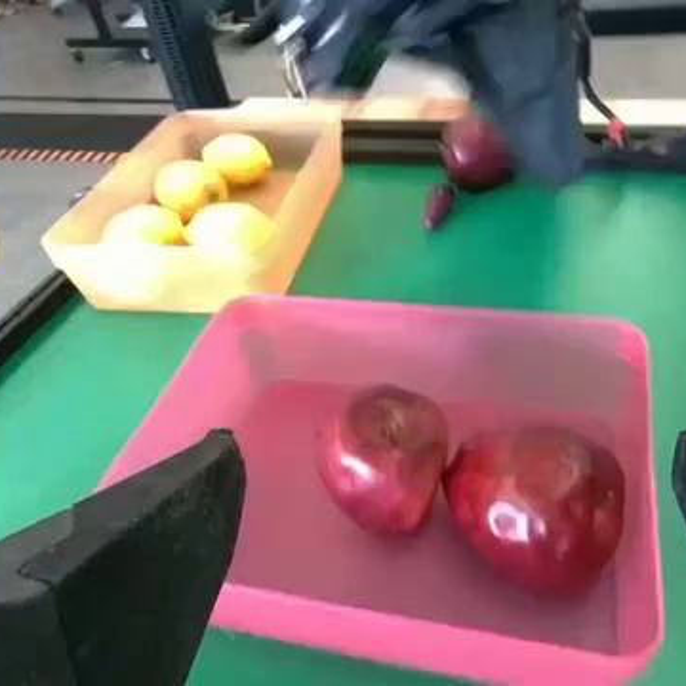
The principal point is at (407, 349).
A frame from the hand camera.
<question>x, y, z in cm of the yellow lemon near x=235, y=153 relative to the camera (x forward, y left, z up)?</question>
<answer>(61.6, 17.2, 19.7)</answer>
